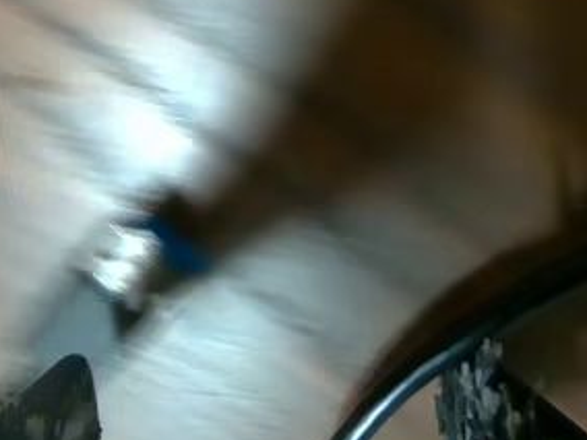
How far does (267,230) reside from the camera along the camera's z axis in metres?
0.094

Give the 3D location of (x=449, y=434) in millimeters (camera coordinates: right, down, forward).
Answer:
(23, 31, 103)

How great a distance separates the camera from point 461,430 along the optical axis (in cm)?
9.7

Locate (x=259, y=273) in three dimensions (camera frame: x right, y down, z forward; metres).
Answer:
(-0.005, 0.008, 0.098)

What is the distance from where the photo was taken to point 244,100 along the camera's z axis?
0.084 metres

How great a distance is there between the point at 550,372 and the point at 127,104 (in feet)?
0.223

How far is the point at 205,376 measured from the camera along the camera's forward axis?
0.113 metres

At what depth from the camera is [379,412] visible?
0.106 metres

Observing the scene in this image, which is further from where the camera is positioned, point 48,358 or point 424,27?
point 48,358

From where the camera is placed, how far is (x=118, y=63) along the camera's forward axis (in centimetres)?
8.5

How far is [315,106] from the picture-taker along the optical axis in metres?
0.082

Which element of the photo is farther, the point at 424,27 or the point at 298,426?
the point at 298,426

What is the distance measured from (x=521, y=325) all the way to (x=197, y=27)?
0.188 feet

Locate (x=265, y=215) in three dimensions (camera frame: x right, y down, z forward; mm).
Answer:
(-4, -1, 92)

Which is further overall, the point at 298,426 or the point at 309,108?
the point at 298,426

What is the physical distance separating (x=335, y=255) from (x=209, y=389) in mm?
37

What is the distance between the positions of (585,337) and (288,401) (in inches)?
1.81

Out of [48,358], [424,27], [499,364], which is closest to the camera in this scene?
[424,27]

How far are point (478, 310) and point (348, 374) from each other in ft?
0.076

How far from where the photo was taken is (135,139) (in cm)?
9.1

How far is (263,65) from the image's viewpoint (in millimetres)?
81

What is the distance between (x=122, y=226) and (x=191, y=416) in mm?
39

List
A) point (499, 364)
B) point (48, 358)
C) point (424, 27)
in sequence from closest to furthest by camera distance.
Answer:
1. point (424, 27)
2. point (499, 364)
3. point (48, 358)
